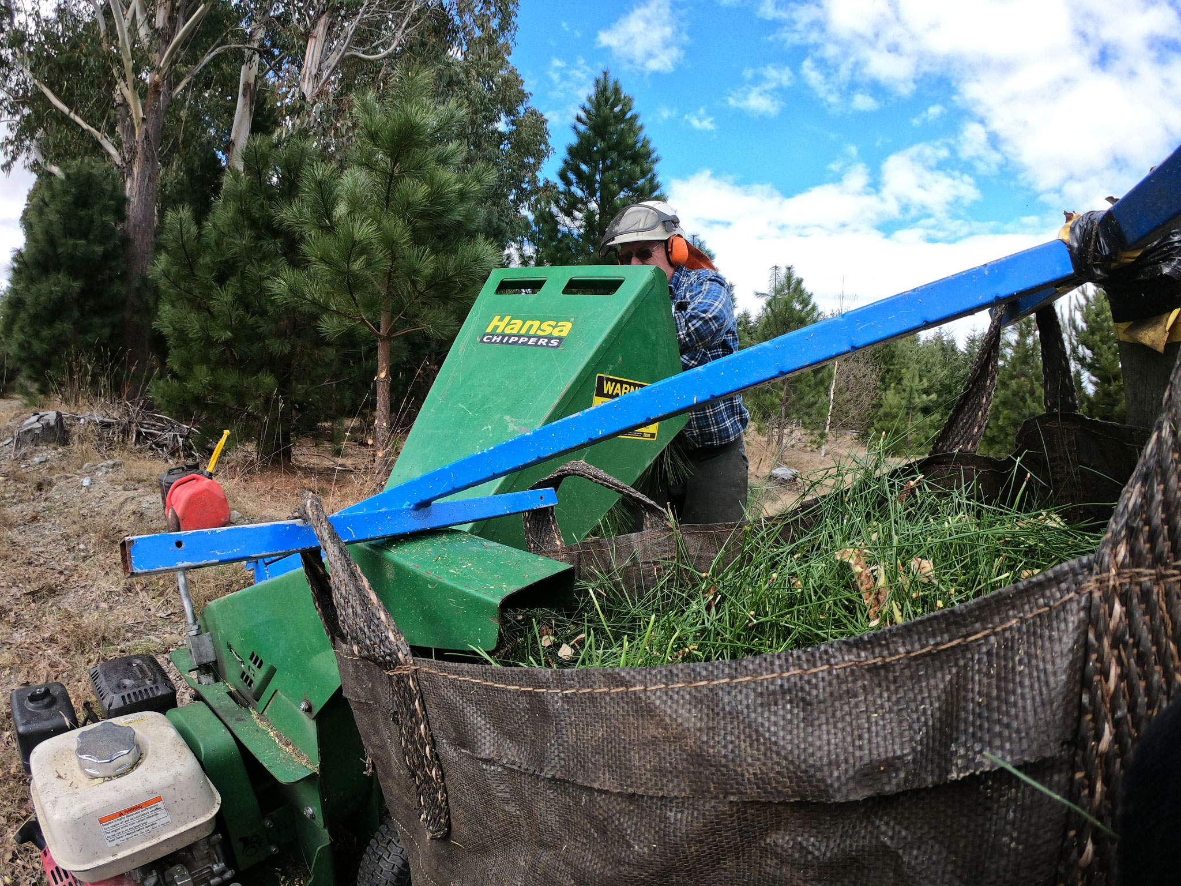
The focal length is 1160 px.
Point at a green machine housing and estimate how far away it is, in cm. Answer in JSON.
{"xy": [549, 382], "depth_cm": 247.3}
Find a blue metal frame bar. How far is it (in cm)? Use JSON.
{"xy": [743, 370], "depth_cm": 160.7}
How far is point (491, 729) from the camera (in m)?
1.451
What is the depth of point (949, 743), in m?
1.273
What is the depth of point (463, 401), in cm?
258.1
